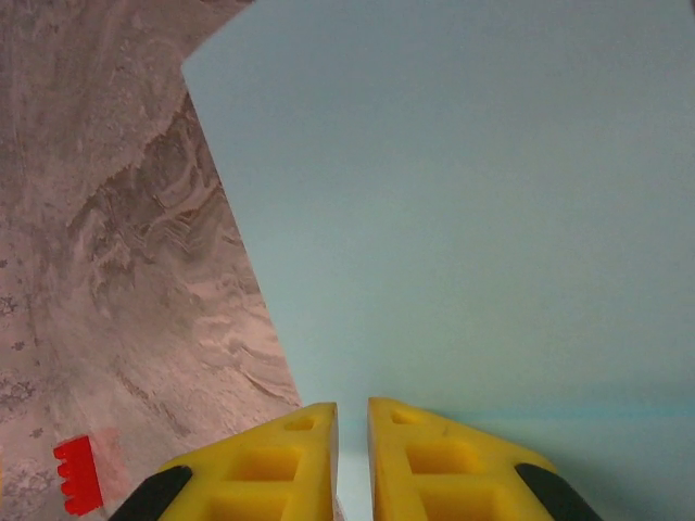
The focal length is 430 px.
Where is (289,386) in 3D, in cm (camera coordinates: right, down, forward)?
(-2.1, 4.4, 14.9)

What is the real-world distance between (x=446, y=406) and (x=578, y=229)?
0.140 feet

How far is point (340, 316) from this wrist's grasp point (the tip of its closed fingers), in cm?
2.3

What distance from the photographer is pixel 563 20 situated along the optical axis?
6.8cm

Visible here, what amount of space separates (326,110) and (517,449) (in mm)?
75

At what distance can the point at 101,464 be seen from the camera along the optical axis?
14.29 inches

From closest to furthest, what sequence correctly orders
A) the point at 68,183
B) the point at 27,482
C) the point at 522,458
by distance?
the point at 522,458, the point at 68,183, the point at 27,482

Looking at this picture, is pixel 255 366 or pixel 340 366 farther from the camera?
pixel 255 366

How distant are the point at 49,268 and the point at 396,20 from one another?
449 millimetres

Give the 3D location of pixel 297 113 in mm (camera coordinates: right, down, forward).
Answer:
(-12, -33, 96)

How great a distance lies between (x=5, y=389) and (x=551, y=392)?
66.6 cm

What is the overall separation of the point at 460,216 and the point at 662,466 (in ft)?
0.170

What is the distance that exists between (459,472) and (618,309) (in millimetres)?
38

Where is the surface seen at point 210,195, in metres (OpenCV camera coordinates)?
(-0.056, -0.026, 0.170)

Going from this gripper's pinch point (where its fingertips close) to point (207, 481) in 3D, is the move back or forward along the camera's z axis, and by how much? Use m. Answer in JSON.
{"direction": "back", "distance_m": 0.032}

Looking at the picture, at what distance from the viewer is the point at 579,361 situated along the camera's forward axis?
0.233 ft

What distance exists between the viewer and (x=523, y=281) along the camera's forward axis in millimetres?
74

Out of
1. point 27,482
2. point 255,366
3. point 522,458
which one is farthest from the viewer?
point 27,482

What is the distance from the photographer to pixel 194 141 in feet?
0.568

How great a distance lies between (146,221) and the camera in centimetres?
22.1

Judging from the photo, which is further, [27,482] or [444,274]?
[27,482]

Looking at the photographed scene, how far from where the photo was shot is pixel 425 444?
7.1cm

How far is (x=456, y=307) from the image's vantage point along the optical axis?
8.2 centimetres

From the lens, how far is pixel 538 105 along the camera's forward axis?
2.75 inches

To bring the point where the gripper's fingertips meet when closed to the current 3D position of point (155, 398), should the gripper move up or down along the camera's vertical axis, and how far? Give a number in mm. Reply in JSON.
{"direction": "down", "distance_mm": 45}

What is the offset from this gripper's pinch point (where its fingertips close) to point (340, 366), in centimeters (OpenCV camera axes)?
(-0.3, -1.0, 0.8)

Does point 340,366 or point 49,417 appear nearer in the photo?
point 340,366
